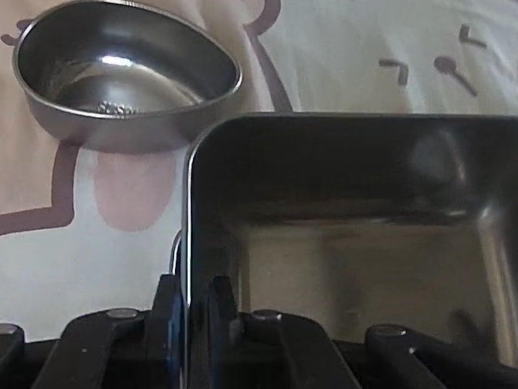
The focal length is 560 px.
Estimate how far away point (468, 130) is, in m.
0.174
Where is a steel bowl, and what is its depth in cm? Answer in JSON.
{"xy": [113, 76], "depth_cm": 32.2}
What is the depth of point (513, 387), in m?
0.068
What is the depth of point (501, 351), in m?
0.170
